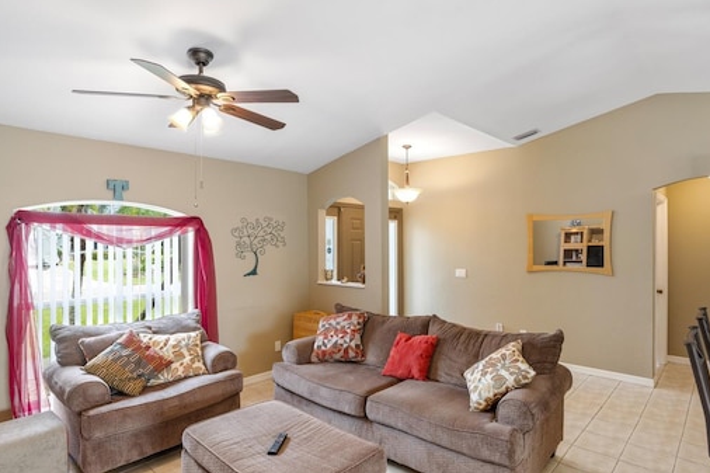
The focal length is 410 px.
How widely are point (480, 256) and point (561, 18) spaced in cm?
324

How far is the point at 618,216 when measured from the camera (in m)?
4.24

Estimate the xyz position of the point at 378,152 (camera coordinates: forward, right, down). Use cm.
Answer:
(427, 26, -88)

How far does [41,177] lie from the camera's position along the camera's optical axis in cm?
336

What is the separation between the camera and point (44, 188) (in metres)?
3.37

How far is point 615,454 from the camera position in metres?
2.72

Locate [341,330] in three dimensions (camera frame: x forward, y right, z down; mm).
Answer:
(3608, -106, 842)

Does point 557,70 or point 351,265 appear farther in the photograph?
point 351,265

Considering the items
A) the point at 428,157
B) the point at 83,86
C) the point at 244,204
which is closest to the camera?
the point at 83,86

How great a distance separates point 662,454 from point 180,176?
15.2 ft

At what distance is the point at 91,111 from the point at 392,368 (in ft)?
9.66

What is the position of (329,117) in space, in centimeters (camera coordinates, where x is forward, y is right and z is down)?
(368, -22, -106)

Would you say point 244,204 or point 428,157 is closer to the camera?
point 244,204

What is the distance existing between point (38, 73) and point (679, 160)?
5336 mm

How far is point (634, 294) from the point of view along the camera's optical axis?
13.5ft

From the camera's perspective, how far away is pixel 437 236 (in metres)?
5.86

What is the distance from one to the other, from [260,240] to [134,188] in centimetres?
132

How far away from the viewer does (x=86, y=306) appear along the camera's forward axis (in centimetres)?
369

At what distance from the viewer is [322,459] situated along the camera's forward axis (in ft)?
6.39

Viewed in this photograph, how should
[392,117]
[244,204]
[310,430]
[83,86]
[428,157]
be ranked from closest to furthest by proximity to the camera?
[310,430]
[83,86]
[392,117]
[244,204]
[428,157]

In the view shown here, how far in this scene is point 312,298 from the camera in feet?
16.7

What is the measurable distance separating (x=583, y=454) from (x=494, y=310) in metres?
2.53

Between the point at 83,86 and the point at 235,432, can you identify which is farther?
the point at 83,86
